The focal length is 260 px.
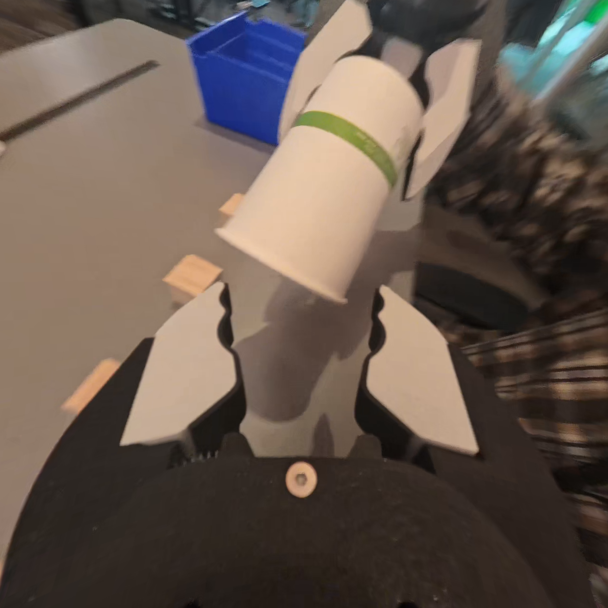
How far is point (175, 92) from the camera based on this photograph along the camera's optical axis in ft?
1.567

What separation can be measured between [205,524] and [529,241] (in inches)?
16.42

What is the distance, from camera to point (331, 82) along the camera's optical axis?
127 millimetres

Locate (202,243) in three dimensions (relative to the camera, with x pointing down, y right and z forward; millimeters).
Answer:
(-76, -128, 323)

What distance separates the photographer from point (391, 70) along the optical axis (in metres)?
0.121

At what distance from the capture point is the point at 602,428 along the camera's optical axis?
22.0 cm

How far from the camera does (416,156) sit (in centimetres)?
14.7

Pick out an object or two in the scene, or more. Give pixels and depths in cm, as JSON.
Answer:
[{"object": "grey worktop", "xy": [98, 214], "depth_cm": 31.5}]

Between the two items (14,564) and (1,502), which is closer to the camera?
(14,564)

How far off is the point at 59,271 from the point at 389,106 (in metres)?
0.339

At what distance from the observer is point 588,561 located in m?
0.192

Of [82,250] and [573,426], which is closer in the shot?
[573,426]

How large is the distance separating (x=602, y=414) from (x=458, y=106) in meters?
0.284

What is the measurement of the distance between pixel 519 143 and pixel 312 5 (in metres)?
4.776

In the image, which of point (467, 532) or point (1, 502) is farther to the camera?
point (1, 502)

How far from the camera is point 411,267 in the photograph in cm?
37.0

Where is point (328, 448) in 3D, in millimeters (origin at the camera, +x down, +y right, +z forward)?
(134, 23, 236)

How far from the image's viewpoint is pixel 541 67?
341.9 centimetres
